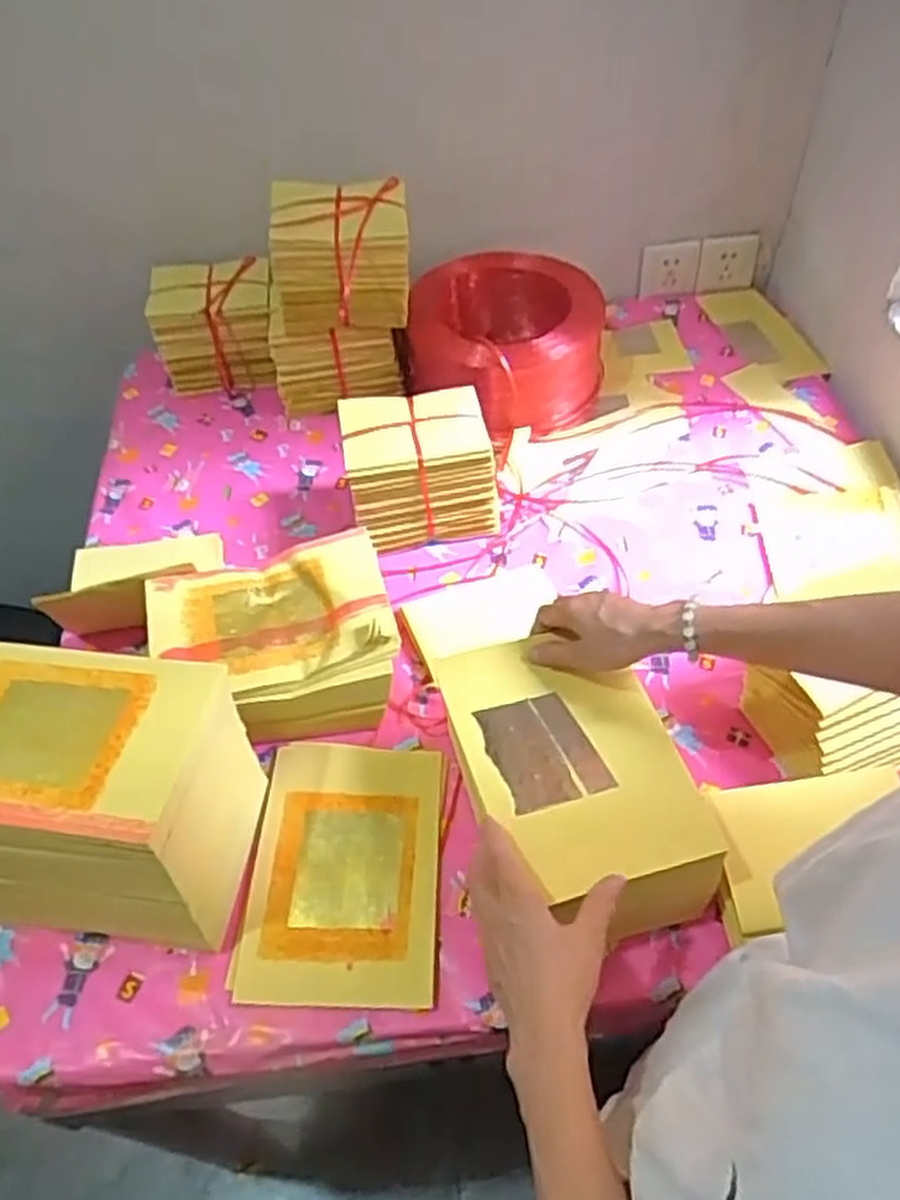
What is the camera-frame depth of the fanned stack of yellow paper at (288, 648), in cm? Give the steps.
Edges: (149, 654), (387, 595)
True span across the line of sight ~ 24.6 cm
Span in the image = sqrt((387 - 149)**2 + (654 - 595)**2) = 245 px
Focal length ~ 840 px
Depth = focal length * true span / span in the image = 840 * 24.6 / 245 = 84.3 cm
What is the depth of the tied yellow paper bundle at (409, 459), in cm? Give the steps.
Edges: (399, 396), (425, 545)
True span across the line of sight ~ 17.7 cm
Span in the image = sqrt((425 - 399)**2 + (545 - 396)**2) = 151 px
Depth = focal length * true span / span in the image = 840 * 17.7 / 151 = 98.5 cm
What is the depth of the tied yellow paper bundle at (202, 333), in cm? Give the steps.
Edges: (204, 263), (204, 393)
True span across the line of sight ~ 18.4 cm
Span in the image = 393 - 263 = 130 px
Depth = focal length * true span / span in the image = 840 * 18.4 / 130 = 118.9 cm
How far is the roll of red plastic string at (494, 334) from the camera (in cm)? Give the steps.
Edges: (407, 346), (601, 346)
True span across the line of sight ~ 26.5 cm
Span in the image = 601 - 407 = 194 px
Depth = focal length * true span / span in the image = 840 * 26.5 / 194 = 114.7 cm
